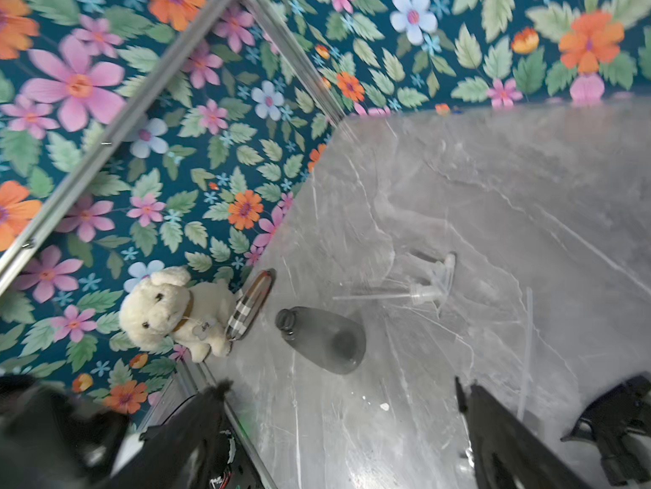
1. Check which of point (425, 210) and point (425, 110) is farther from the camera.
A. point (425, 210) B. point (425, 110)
B
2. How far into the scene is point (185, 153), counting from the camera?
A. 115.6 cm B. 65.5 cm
B
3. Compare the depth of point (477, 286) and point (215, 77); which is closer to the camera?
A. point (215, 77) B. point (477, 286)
B
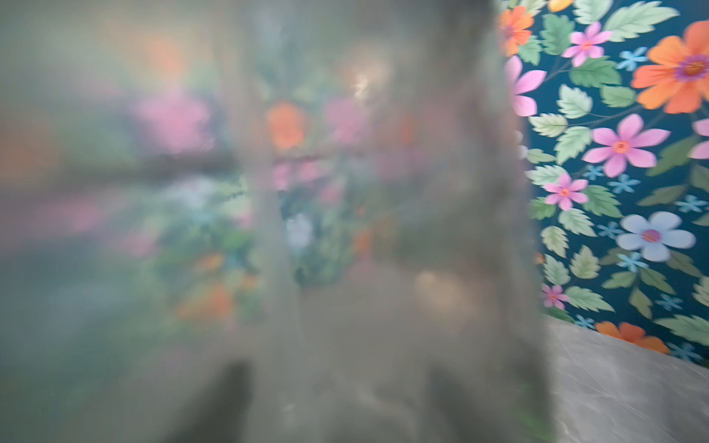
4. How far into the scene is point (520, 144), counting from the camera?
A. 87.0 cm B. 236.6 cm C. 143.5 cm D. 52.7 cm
D
